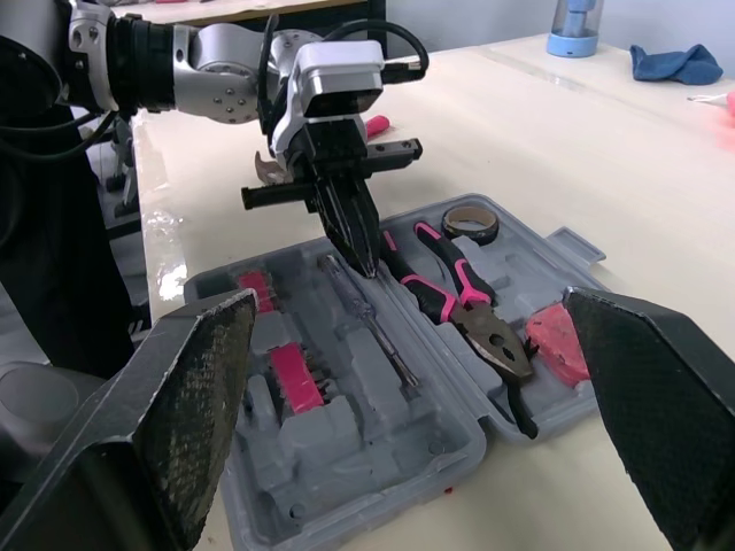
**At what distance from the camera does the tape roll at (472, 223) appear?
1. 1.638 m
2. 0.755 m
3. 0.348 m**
3

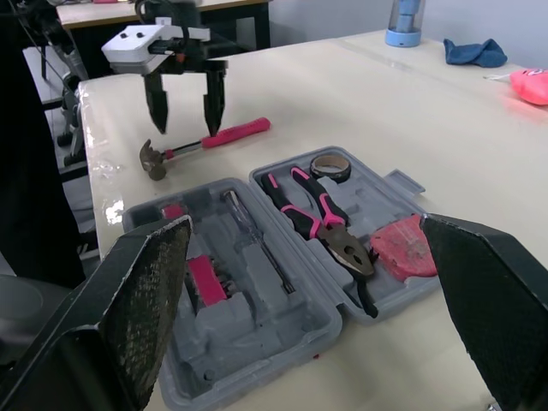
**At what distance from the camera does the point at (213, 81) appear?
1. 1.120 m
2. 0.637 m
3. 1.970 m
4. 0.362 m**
4

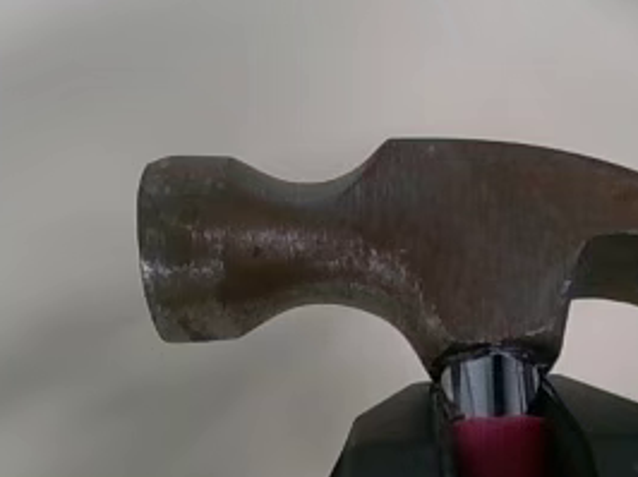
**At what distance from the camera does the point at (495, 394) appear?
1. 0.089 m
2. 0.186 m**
1

